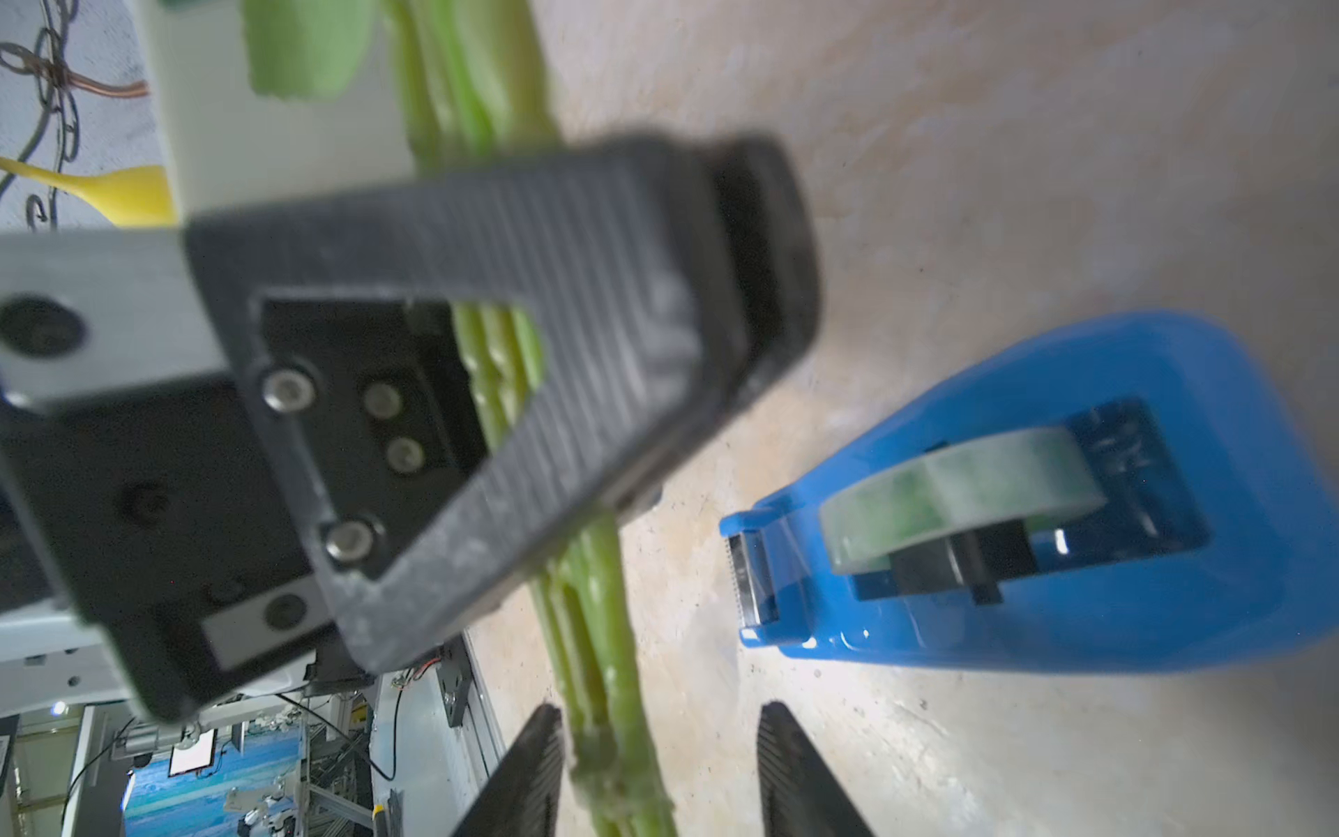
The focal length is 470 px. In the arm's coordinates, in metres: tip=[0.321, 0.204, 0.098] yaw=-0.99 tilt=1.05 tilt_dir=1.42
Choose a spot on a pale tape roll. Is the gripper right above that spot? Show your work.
Pale tape roll: pixel (963, 485)
Where the gripper would land: (822, 653)
Offset right in the picture ≈ 0.047 m
Offset up in the picture ≈ 0.039 m
Picture right, in the arm's axes = (cos(yaw), sin(yaw)) = (cos(-0.99), sin(-0.99)) = (0.549, -0.836)
Picture up, in the arm's axes = (-sin(yaw), cos(yaw)) = (0.836, 0.549)
Move = offset right × picture right + offset up × picture up = 0.047 × (0.549, -0.836) + 0.039 × (0.836, 0.549) = (0.058, -0.018) m
New position = tip + move = (0.321, 0.204) + (0.058, -0.018) = (0.379, 0.186) m
Length of the move = √(0.058² + (-0.018)²) = 0.061 m
Lined up (within 0.02 m)? 0.061 ≥ 0.02, so no
